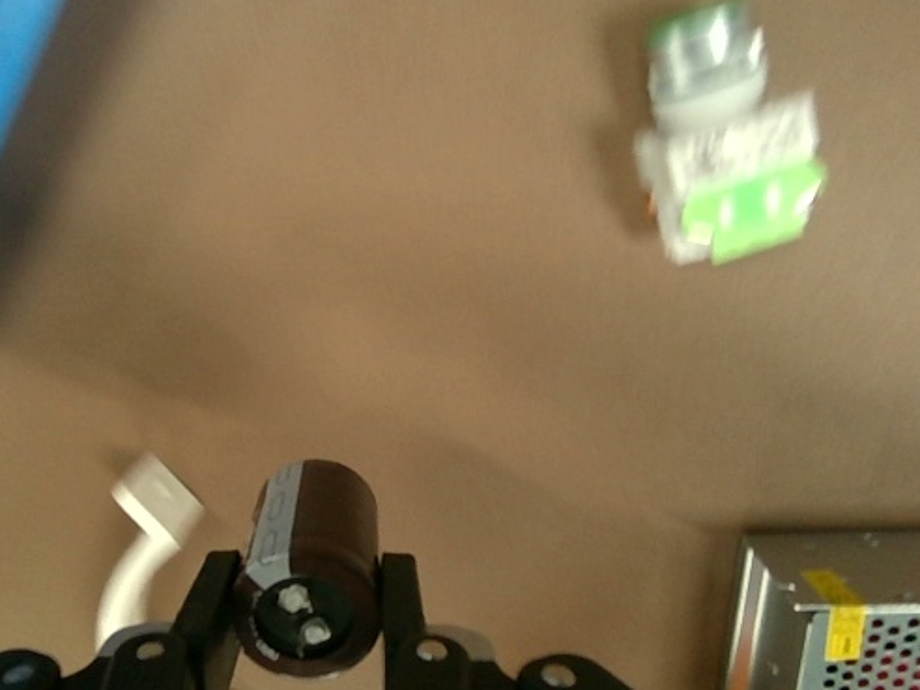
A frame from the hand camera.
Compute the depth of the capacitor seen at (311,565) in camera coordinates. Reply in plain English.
The capacitor seen at (311,565) lies at roughly 14.1 cm from the camera.
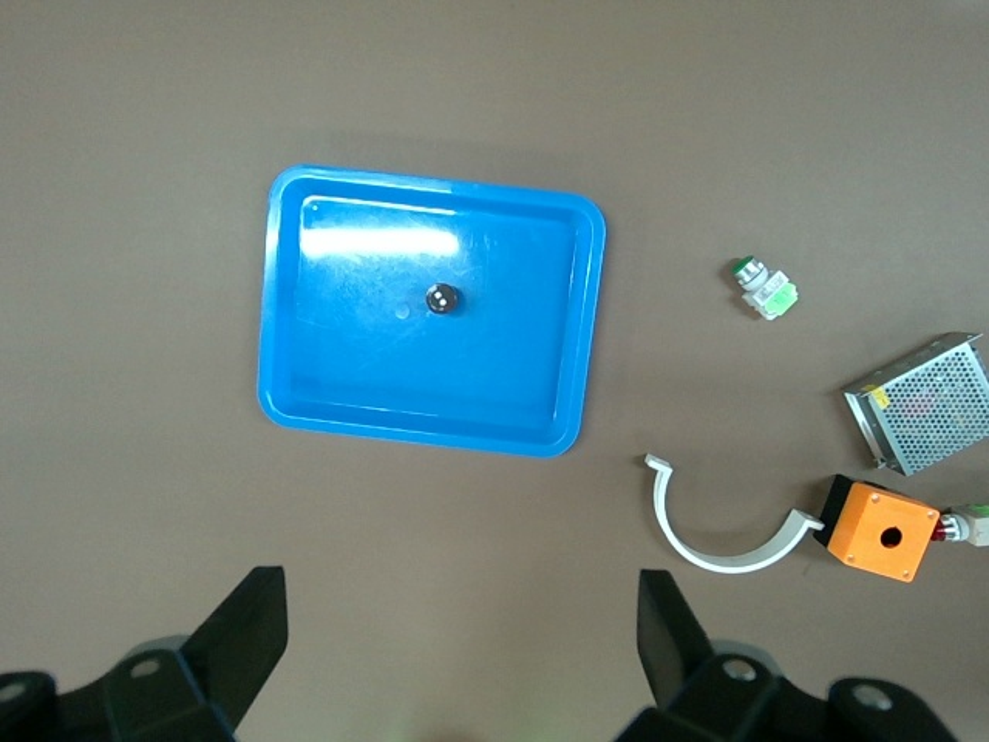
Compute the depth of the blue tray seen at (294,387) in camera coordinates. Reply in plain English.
The blue tray seen at (294,387) lies at roughly 64.0 cm from the camera.
